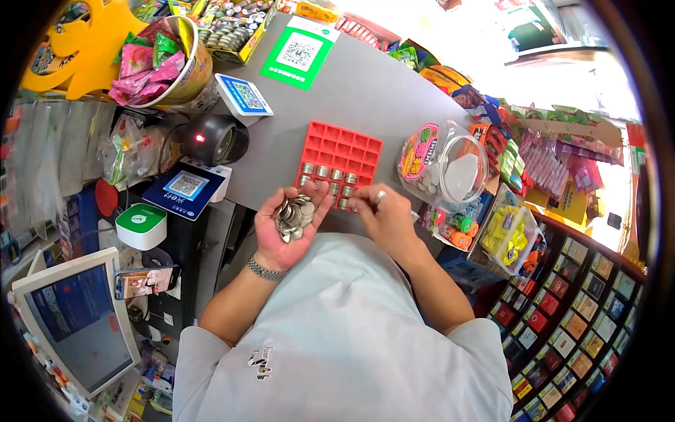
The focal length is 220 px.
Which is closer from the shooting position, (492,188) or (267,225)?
(267,225)

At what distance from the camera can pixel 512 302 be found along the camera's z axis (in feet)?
1.651

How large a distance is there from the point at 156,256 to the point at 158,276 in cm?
5.3

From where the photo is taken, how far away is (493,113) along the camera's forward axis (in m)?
0.436

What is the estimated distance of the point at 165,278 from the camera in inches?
13.33

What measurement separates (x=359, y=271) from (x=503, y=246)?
360 millimetres

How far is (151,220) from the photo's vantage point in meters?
0.292

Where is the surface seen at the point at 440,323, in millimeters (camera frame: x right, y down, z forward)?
(240, 230, 356)

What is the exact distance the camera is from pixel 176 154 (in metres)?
0.378

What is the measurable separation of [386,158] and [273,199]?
28.7 cm

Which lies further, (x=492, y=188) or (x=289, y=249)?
(x=492, y=188)

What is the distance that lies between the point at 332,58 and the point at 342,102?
0.111 meters

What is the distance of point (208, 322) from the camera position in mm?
316

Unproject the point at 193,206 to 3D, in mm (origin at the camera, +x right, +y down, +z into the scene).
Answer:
(-222, -9, 320)

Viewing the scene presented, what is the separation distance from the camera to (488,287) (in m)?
0.786

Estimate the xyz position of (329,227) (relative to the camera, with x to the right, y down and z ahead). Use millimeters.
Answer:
(12, 36, 508)

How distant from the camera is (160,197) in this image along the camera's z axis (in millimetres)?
303

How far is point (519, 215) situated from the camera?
35.3 cm

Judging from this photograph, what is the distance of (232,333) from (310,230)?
0.244 meters

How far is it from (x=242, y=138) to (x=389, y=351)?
437mm
